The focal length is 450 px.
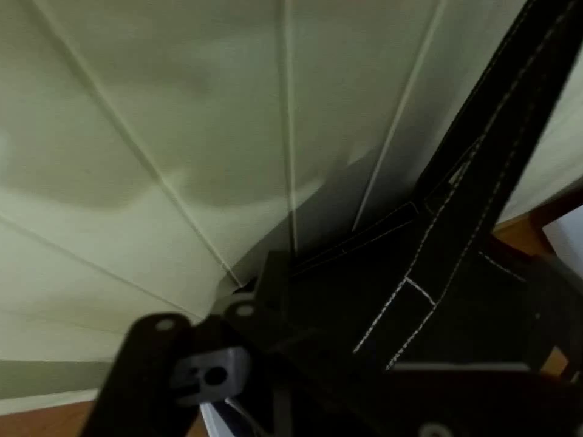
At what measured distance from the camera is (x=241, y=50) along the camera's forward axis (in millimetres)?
192

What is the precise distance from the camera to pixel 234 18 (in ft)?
0.57

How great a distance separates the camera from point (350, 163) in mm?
361

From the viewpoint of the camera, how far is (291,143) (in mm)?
286

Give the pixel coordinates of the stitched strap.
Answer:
(487,152)

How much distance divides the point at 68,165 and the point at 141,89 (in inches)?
2.20

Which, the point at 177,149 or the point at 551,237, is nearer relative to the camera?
the point at 177,149

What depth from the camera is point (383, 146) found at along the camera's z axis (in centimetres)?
35.9

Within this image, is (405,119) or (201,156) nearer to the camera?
(201,156)

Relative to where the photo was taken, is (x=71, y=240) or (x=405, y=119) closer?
(x=71, y=240)

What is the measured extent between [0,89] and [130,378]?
0.12 metres

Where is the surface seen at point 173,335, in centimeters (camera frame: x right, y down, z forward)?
(-2.7, 2.7, 10.6)

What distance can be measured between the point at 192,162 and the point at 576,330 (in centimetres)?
20.0

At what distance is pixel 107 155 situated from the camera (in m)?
0.22

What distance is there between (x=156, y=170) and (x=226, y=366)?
15.7 cm

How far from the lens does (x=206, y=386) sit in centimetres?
11.5

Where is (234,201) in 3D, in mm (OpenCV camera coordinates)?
(-41, -13, 327)

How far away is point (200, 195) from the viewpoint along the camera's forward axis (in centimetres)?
29.3
